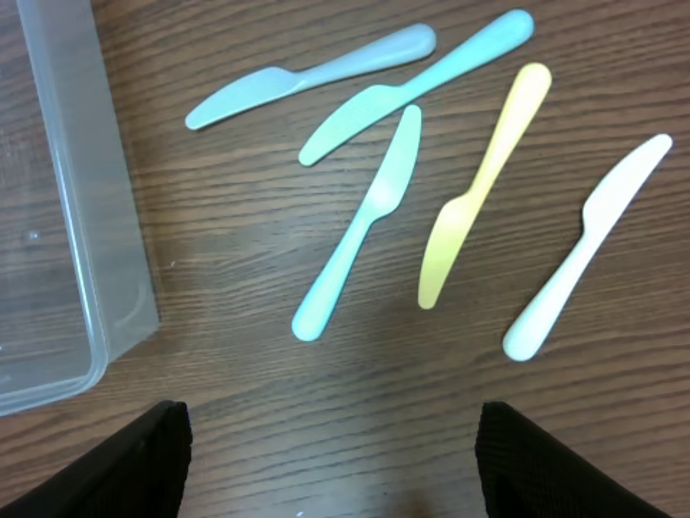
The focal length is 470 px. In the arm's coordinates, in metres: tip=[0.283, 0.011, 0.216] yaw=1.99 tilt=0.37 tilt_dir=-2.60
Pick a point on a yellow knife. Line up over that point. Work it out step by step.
Yellow knife: at (459, 213)
Where the gripper would land: (341, 289)
Offset right in the image ~ 0.077 m
Offset up in the image ~ 0.051 m
Image right, in the arm's axes = (cos(yaw), sin(yaw)) = (cos(1.99), sin(1.99)) = (-0.407, 0.913)
Image up, in the arm's axes = (-sin(yaw), cos(yaw)) = (-0.913, -0.407)
Move = offset right * image right + offset up * image up = 0.077 * (-0.407, 0.913) + 0.051 * (-0.913, -0.407) = (-0.078, 0.050) m
Goal = tip + move = (0.283, 0.011) + (-0.078, 0.050) = (0.205, 0.061) m
Length of the move = sqrt((-0.078)**2 + 0.050**2) = 0.093 m
Lined up before moving (within 0.02 m)? 0.093 >= 0.02, so no
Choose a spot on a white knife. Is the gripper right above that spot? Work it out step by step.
White knife: at (618, 187)
Where the gripper would land: (341, 289)
Offset right in the image ~ 0.179 m
Offset up in the image ~ 0.069 m
Image right, in the arm's axes = (cos(yaw), sin(yaw)) = (cos(1.99), sin(1.99)) = (-0.407, 0.913)
Image up, in the arm's axes = (-sin(yaw), cos(yaw)) = (-0.913, -0.407)
Move = offset right * image right + offset up * image up = 0.179 * (-0.407, 0.913) + 0.069 * (-0.913, -0.407) = (-0.136, 0.135) m
Goal = tip + move = (0.283, 0.011) + (-0.136, 0.135) = (0.147, 0.146) m
Length of the move = sqrt((-0.136)**2 + 0.135**2) = 0.192 m
Lined up (within 0.02 m)? 0.192 >= 0.02, so no
